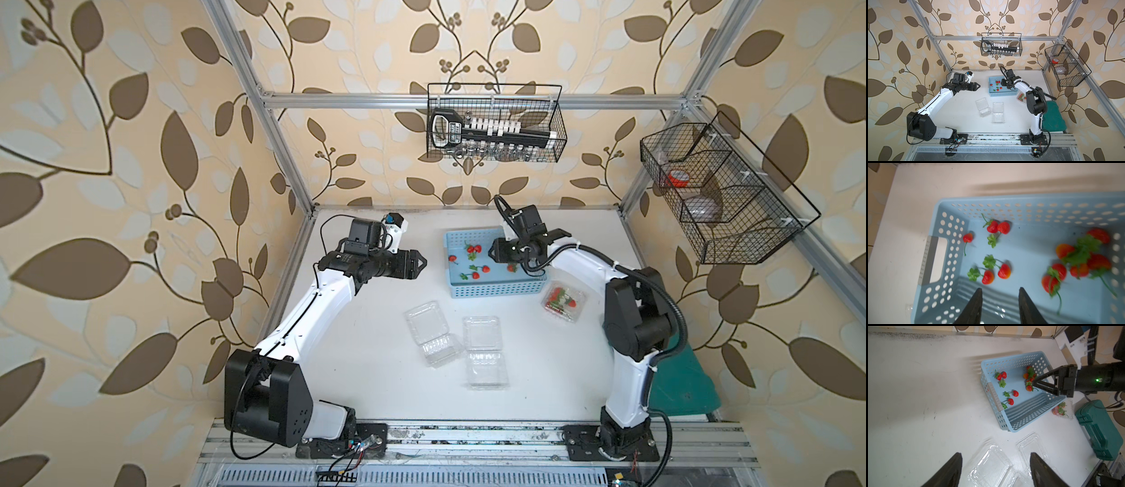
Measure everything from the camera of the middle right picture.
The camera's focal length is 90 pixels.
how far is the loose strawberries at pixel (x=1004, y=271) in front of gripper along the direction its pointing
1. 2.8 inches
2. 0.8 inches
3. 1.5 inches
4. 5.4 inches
1.
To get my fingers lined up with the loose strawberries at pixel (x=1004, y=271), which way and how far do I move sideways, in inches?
0.5 inches to the right.
